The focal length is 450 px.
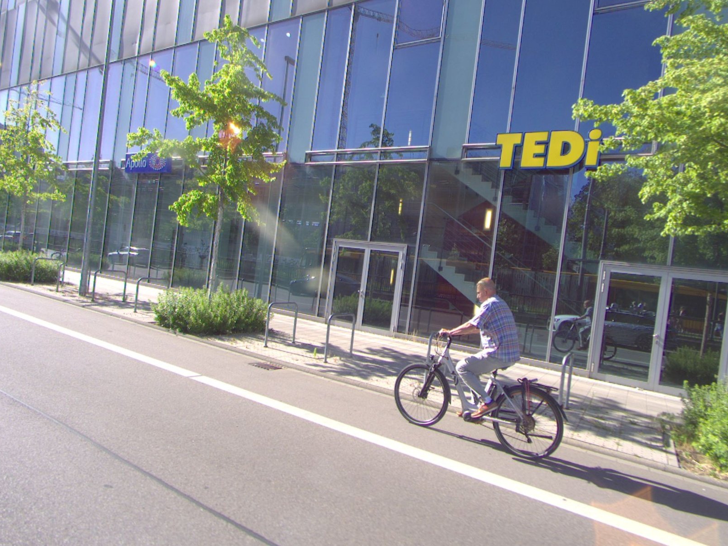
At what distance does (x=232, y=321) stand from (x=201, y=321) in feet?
2.08

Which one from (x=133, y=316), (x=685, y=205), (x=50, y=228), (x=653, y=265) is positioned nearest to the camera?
(x=685, y=205)

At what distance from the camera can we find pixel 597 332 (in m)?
9.35

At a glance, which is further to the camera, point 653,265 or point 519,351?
point 653,265

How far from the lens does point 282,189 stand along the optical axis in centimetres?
1434

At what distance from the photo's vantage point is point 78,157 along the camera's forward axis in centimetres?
2138

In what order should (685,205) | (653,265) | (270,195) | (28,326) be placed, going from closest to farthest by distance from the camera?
(685,205), (28,326), (653,265), (270,195)

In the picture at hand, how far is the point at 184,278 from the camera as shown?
20.8 meters

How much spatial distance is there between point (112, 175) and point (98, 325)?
12826mm

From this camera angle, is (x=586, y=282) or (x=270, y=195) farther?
(x=270, y=195)

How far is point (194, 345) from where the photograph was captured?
334 inches

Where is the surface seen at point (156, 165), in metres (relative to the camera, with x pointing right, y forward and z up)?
(-7.96, 17.48, 3.95)

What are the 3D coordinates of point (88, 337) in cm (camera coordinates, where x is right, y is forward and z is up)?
(-475, 779, -108)

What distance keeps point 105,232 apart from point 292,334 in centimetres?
1335

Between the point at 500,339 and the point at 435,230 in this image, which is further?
the point at 435,230

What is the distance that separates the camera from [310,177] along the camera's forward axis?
1372 centimetres

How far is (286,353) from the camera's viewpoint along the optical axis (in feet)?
28.3

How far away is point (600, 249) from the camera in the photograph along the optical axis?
30.8 ft

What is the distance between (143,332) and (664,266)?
1046 cm

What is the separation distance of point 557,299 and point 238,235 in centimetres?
1017

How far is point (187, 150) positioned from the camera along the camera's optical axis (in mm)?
10406

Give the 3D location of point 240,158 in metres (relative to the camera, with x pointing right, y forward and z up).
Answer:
(-2.74, 10.04, 2.43)

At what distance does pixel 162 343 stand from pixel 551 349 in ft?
26.1
